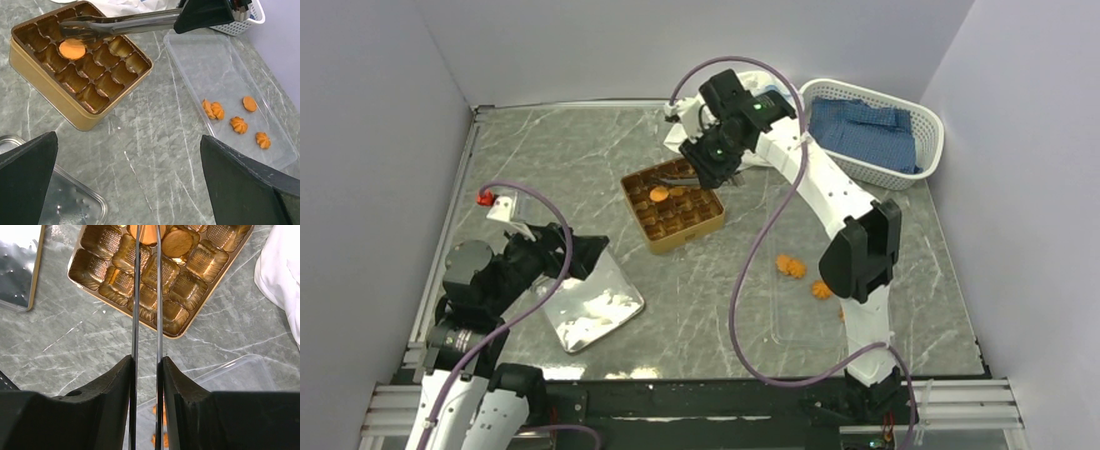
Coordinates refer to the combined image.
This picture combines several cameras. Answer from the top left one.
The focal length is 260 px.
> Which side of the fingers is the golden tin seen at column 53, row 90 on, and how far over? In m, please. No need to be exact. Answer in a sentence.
To line the gripper up with the golden tin seen at column 53, row 90, it needs to move 0.12 meters to the left.
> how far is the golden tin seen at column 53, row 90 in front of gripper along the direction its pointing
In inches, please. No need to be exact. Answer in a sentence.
Along where the gripper points, the separation between its tips and the golden tin seen at column 53, row 90 is 7 inches.
